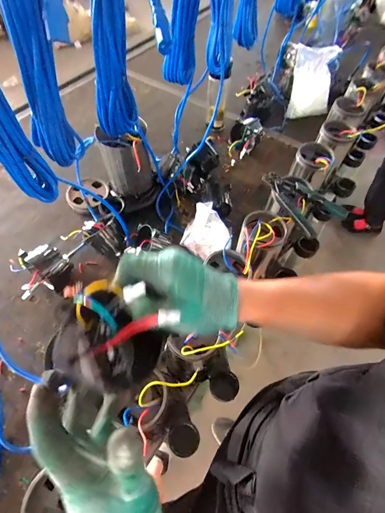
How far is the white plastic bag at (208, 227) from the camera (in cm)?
71.4
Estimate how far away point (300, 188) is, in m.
0.596
